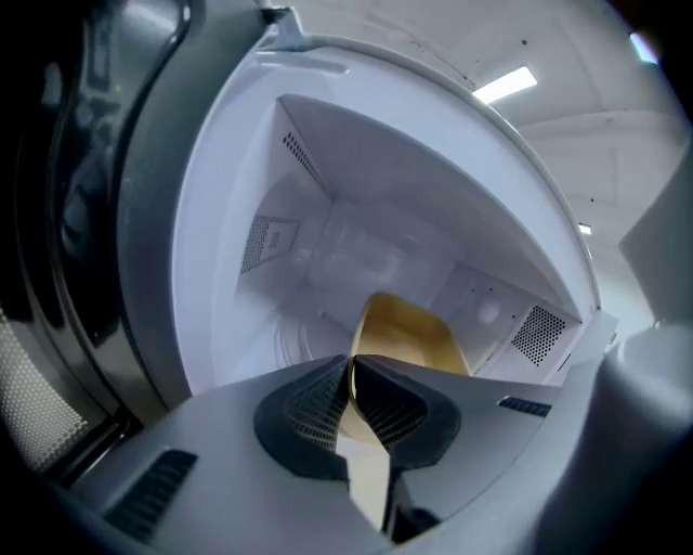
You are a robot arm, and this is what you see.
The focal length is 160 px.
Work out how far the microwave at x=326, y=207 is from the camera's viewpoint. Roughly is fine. about 0.27 meters
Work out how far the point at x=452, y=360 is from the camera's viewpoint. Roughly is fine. about 0.14 meters
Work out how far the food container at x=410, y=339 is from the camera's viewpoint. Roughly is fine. about 0.18 meters
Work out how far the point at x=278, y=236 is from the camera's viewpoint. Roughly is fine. about 0.18 meters
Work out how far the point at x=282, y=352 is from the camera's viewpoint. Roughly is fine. about 0.15 meters
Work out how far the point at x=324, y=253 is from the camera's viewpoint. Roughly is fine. about 0.30 meters
